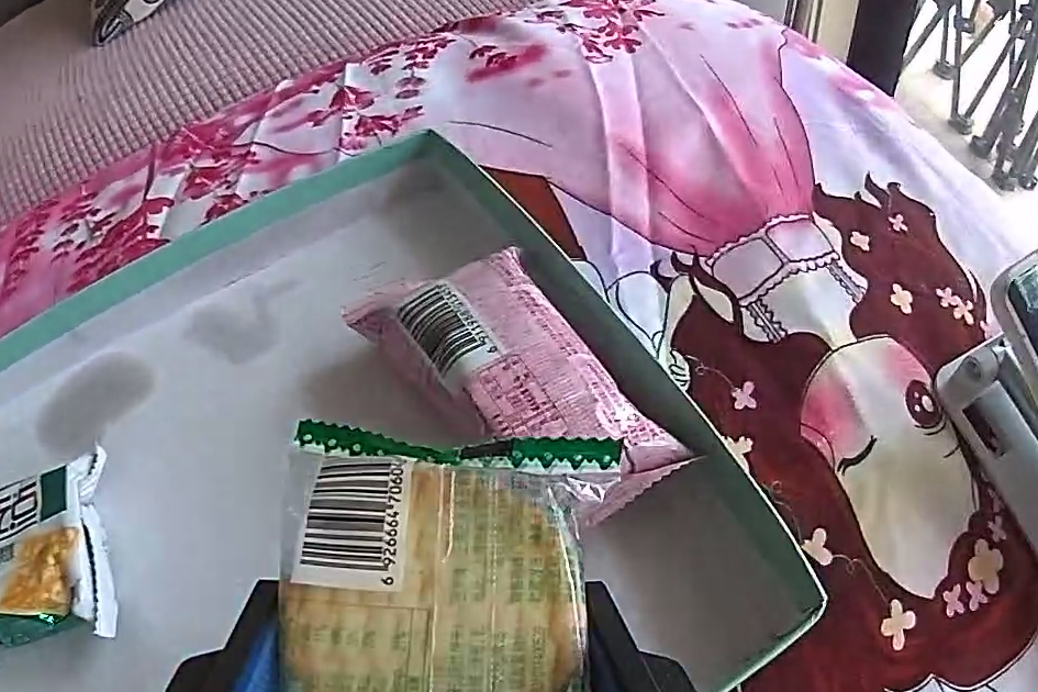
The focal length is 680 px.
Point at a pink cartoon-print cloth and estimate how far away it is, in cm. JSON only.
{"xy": [803, 257], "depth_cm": 22.9}
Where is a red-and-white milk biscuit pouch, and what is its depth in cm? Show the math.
Pixel: (479, 336)
Endpoints: (463, 431), (575, 334)
Apparent size = sqrt((575 - 463)^2 + (431 - 334)^2) = 148 px
True size ≈ 4.3 cm
Depth = focal length * true size / apparent size = 680 * 4.3 / 148 = 19.8 cm
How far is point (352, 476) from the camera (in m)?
0.124
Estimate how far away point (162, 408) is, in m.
0.247
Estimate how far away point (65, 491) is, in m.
0.198
